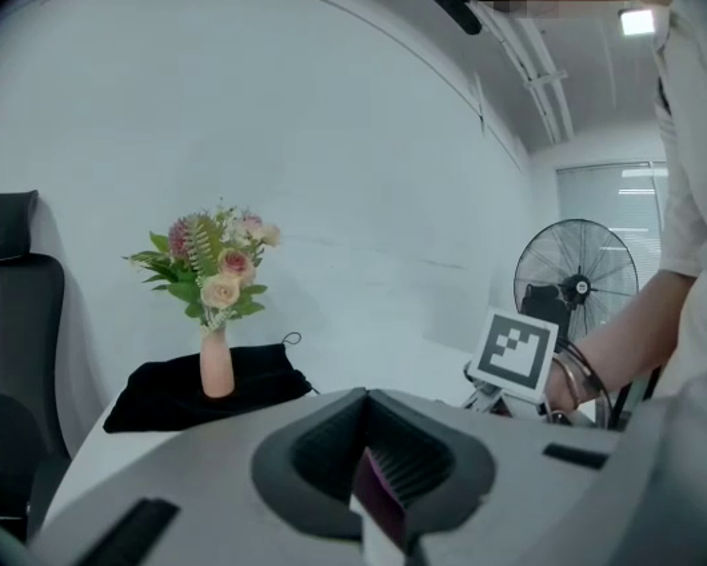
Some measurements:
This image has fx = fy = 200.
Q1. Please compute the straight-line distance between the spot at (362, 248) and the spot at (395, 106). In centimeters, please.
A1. 62.0

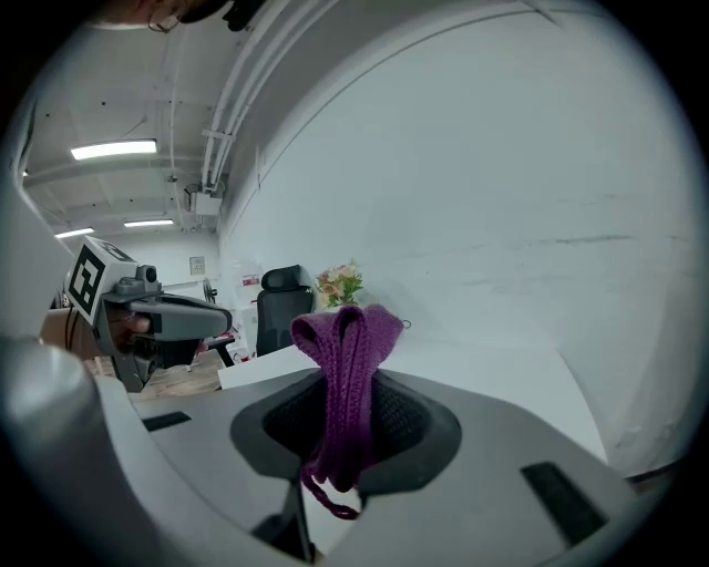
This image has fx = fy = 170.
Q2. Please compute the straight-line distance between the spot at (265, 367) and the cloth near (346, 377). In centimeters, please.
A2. 53.9

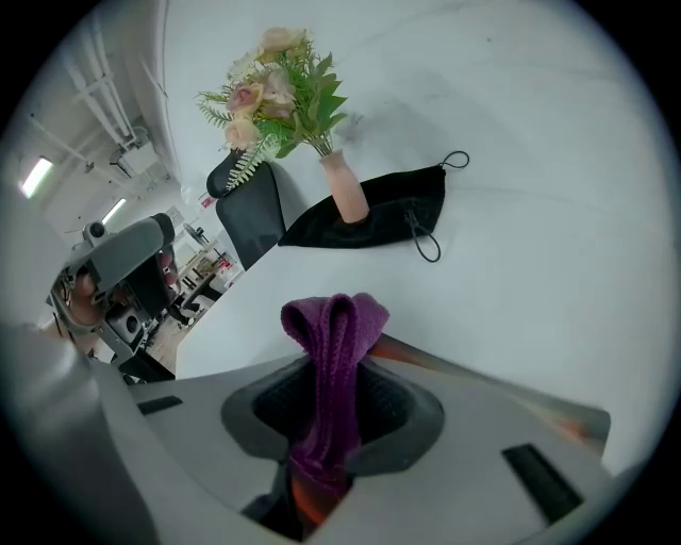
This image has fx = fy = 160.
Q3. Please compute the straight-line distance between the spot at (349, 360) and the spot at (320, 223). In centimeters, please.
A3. 30.2

